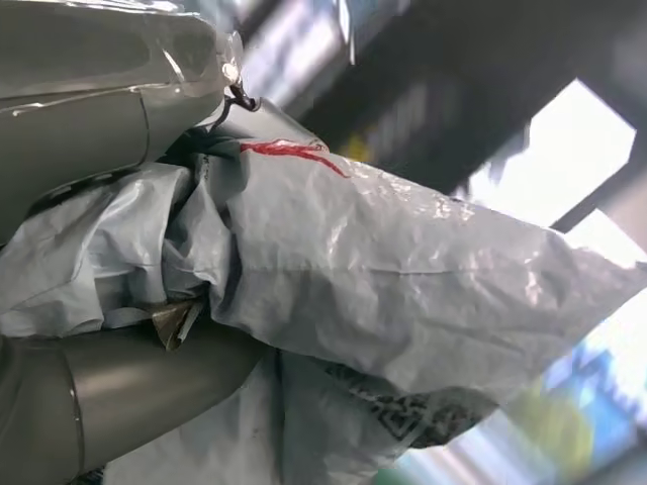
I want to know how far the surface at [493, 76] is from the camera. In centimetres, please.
32.9 cm

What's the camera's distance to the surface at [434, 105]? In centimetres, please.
33.9 cm

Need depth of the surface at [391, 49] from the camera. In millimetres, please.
346 mm

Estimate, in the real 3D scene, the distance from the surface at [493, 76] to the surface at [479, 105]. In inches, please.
0.9 in

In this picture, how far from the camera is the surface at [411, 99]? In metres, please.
0.343 m

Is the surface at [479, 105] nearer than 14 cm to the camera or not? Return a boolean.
false

